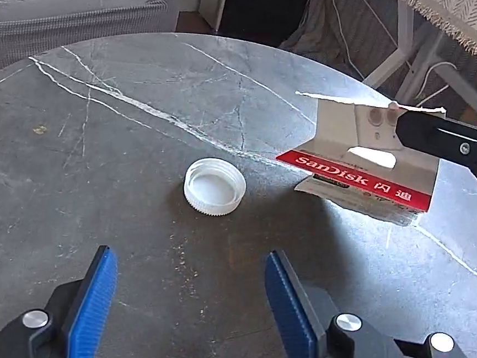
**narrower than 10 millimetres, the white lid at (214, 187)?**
no

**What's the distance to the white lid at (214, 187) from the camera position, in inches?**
About 7.2 inches.

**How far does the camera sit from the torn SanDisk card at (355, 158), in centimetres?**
About 16.0 centimetres from the camera.

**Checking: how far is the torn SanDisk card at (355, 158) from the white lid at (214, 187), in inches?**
Just about 3.0 inches.

